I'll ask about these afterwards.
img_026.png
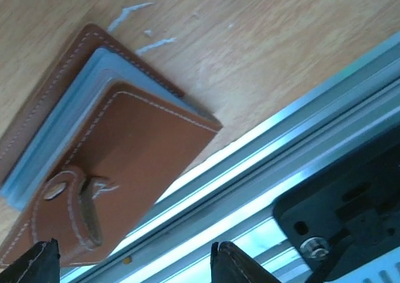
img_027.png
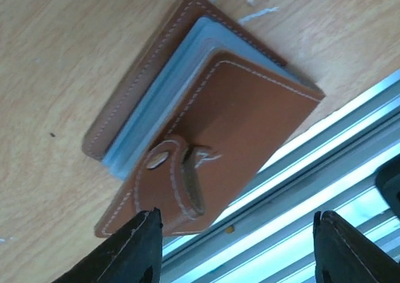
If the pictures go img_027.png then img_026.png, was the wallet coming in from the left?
No
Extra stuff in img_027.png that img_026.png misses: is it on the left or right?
Left
